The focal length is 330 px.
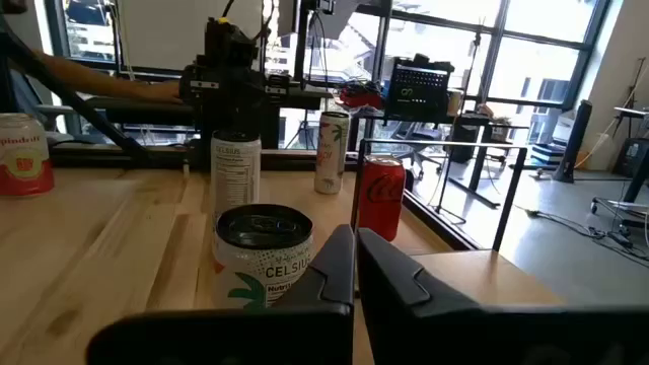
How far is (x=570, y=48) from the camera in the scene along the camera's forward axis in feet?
13.994

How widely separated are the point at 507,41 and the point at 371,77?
1.787 meters

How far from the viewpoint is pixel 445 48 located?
403.7cm

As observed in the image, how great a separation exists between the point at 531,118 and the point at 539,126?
0.187 meters

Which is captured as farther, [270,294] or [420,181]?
[420,181]

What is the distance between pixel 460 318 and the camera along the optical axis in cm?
4.0

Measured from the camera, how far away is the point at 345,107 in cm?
289.7

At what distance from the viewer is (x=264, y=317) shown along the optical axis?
0.035m

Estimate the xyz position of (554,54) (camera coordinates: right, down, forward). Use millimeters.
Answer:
(2932, -1691, 4282)

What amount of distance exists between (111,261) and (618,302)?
2503mm

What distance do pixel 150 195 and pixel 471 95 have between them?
14.606 ft

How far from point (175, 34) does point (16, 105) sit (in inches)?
108.29

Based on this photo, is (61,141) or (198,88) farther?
(61,141)

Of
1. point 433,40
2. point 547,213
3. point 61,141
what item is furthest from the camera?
point 433,40

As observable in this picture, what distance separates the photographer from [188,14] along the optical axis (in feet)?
9.539

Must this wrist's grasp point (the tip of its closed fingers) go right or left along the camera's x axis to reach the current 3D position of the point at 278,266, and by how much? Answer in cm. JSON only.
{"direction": "left", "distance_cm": 3.8}

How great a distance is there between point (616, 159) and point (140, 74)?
5.854 m

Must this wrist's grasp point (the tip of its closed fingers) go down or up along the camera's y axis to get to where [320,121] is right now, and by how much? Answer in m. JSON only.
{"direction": "up", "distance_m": 0.136}

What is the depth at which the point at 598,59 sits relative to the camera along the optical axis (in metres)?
4.161

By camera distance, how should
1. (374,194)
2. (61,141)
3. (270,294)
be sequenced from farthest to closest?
(61,141)
(374,194)
(270,294)

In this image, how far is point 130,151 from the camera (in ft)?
2.225

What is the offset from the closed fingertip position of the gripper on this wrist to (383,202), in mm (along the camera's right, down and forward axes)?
(64, 8, 354)

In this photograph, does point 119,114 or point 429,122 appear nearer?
point 119,114

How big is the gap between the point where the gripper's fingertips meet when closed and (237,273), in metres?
0.091

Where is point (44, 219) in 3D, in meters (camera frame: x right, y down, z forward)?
(-0.400, 0.051, 0.456)

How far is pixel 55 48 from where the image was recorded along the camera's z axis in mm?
3044

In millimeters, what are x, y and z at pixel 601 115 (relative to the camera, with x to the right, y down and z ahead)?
(3611, -907, 4345)
